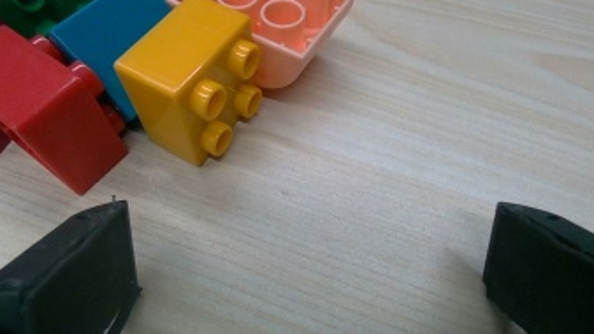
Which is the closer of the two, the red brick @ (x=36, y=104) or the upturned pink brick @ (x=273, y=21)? the red brick
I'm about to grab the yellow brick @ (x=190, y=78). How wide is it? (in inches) 1.6 inches
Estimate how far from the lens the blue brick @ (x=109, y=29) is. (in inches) 4.0 inches
